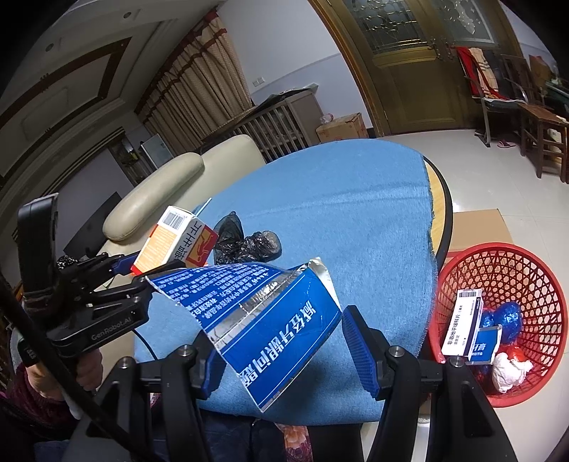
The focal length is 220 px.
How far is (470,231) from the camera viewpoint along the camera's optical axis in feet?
1.25

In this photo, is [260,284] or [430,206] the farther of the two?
[430,206]

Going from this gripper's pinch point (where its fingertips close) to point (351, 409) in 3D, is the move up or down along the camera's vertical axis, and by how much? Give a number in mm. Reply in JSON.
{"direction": "down", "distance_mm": 125}

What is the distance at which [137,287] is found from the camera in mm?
136

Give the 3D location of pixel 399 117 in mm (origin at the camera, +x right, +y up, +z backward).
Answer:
(1298, 1538, -1962)

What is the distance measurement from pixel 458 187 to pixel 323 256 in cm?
141.4

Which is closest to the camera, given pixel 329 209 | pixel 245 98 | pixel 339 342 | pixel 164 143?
pixel 339 342

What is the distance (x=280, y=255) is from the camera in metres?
0.37

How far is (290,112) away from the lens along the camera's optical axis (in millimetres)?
1859

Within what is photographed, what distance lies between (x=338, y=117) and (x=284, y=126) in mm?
774

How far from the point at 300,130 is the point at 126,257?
86.60 inches

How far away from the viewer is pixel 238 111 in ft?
8.89

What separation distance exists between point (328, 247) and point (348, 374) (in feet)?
0.63

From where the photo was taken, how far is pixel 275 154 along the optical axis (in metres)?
2.35

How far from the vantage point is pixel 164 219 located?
0.636 ft

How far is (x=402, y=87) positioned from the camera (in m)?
1.66

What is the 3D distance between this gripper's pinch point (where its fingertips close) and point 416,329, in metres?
0.15

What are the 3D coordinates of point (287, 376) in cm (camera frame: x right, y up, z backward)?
(0.0, -5.4, -8.2)

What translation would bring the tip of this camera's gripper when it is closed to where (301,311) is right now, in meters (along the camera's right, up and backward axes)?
(0.005, 0.006, 0.026)

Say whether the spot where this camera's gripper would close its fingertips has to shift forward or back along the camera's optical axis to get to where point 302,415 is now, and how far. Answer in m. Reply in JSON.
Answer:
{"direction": "forward", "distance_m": 0.047}

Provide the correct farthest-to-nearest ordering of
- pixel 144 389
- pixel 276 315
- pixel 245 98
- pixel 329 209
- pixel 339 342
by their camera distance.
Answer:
pixel 245 98, pixel 329 209, pixel 339 342, pixel 276 315, pixel 144 389

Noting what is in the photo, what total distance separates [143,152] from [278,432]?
4.88 m

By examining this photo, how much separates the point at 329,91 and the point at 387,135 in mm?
877

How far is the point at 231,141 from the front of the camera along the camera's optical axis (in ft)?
3.37

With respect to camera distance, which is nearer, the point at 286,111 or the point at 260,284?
the point at 260,284

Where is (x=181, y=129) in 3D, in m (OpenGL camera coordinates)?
(-2.008, 2.248, -3.304)
